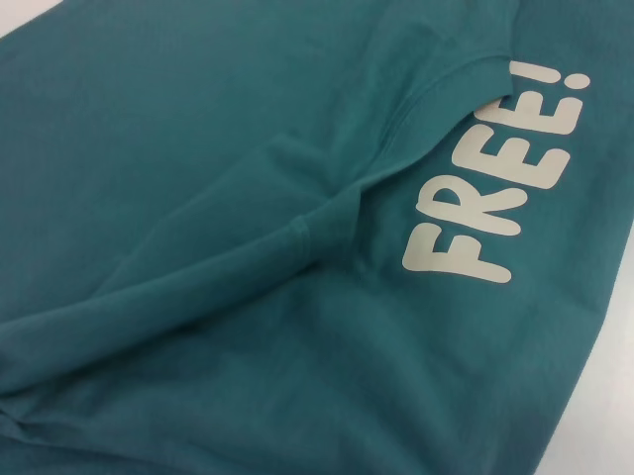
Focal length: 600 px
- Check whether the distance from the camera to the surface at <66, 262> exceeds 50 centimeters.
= No
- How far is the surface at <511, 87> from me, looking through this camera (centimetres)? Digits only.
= 33.0
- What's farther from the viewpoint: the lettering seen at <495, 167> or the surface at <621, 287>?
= lettering seen at <495, 167>
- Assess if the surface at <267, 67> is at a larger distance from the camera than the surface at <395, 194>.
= Yes
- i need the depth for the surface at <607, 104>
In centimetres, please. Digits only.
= 31.7
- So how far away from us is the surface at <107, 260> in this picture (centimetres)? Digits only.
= 28.0
